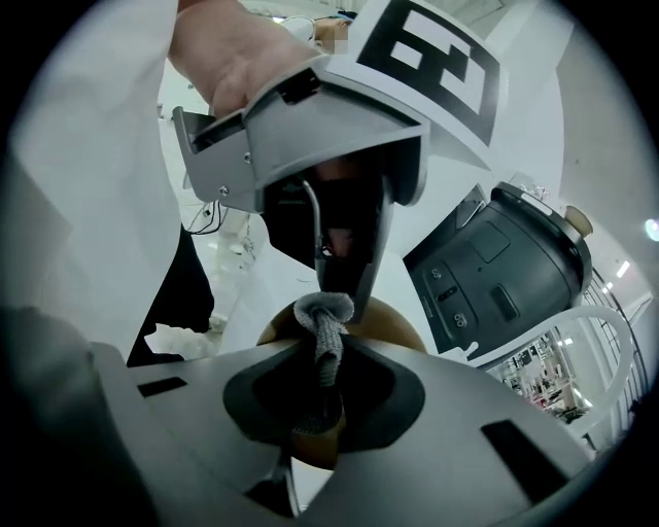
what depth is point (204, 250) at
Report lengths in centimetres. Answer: 102.5 cm
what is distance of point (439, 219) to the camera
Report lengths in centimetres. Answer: 50.8 cm
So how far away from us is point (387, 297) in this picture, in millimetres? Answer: 436 mm
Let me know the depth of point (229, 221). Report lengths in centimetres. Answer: 105.4 cm
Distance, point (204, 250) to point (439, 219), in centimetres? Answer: 148.4 cm
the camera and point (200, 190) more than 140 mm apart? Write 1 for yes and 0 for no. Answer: 0
